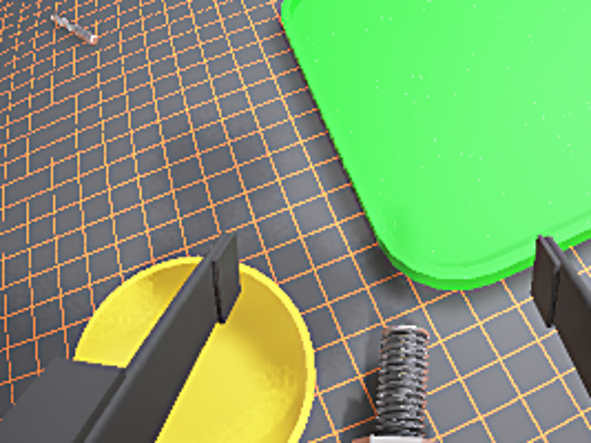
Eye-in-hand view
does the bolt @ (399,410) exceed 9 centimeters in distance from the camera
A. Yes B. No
A.
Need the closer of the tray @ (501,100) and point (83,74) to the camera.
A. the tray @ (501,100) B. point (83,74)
A.
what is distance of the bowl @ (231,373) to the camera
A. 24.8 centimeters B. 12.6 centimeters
A.
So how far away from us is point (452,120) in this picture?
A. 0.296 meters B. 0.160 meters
A.
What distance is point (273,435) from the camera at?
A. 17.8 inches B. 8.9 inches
B.
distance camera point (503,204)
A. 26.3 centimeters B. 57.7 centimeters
A.
